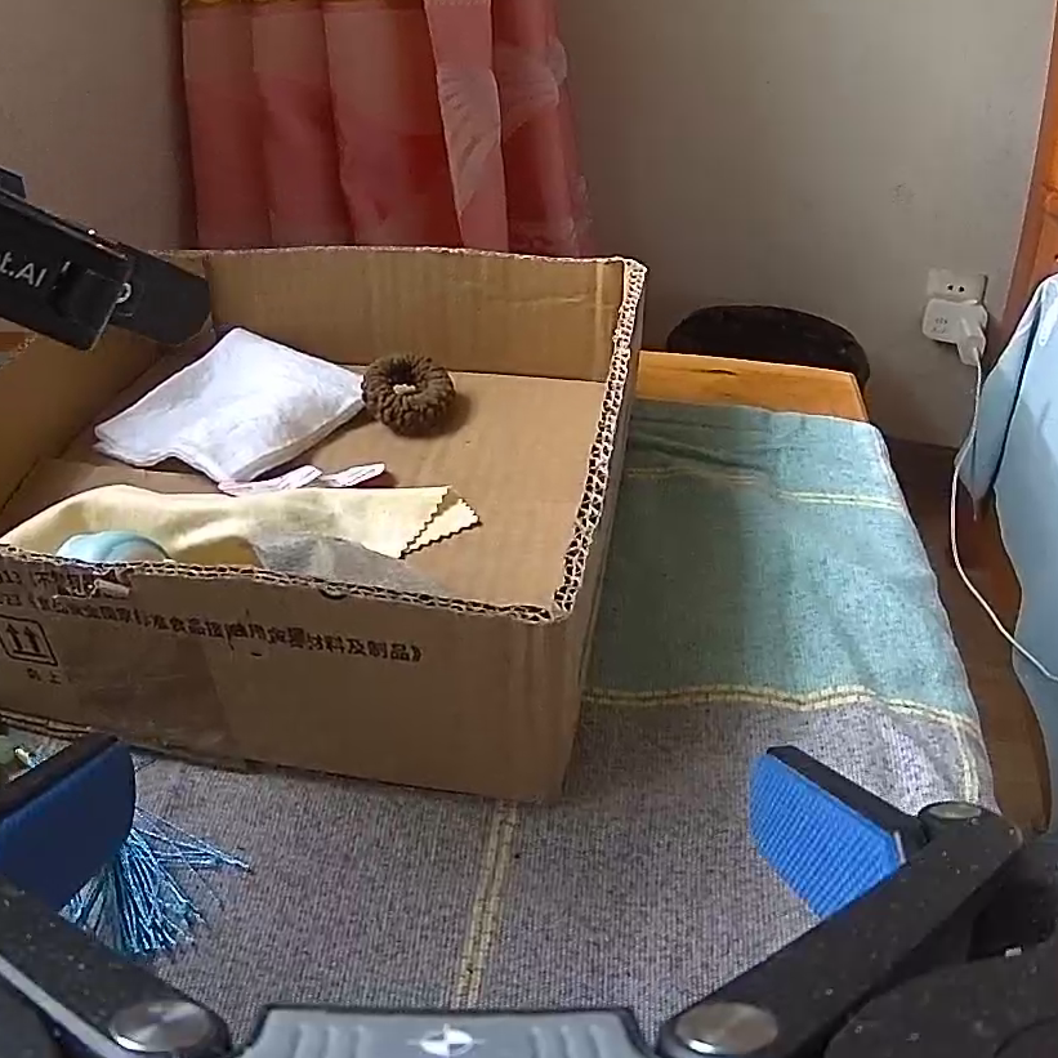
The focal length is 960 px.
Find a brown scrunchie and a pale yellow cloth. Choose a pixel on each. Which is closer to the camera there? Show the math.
Brown scrunchie: at (410, 389), depth ≈ 42.2 cm
Pale yellow cloth: at (396, 522), depth ≈ 34.3 cm
Depths: 34.3 < 42.2
Answer: pale yellow cloth
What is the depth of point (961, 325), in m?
1.14
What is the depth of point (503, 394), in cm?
43.8
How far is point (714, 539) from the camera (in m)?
0.37
